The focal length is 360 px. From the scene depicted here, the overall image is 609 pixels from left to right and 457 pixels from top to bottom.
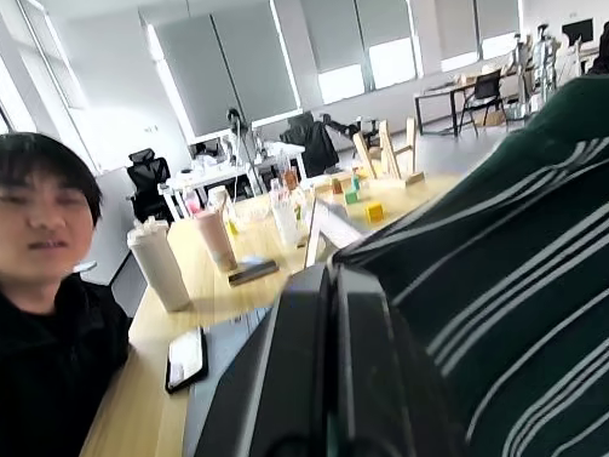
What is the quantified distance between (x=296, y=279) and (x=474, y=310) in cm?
7.1

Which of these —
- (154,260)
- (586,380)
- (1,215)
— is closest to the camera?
(586,380)

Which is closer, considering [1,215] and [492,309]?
[492,309]

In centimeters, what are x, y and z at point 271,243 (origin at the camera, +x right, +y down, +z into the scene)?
(-9.7, 4.4, 109.9)

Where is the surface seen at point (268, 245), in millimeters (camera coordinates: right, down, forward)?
(-107, 51, 1087)

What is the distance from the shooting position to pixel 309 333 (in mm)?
67

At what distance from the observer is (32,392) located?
20.48 inches

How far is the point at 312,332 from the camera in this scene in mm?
67

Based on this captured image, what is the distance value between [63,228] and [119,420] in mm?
303

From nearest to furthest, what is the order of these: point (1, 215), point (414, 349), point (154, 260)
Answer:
point (414, 349) → point (1, 215) → point (154, 260)

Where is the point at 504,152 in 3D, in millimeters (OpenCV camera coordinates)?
(60, -23, 109)

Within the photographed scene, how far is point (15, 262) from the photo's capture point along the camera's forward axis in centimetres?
52.6

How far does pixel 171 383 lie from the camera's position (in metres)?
0.60

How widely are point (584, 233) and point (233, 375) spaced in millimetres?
104

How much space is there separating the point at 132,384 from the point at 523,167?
713 millimetres

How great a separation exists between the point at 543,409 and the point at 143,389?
2.147ft

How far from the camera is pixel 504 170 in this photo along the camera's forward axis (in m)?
0.11

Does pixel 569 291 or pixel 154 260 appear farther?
pixel 154 260

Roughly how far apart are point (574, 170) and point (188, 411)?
583 millimetres

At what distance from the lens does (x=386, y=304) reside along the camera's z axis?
7.1 centimetres

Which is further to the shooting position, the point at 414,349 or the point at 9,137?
the point at 9,137

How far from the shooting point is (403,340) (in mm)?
64

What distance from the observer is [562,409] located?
0.11 m
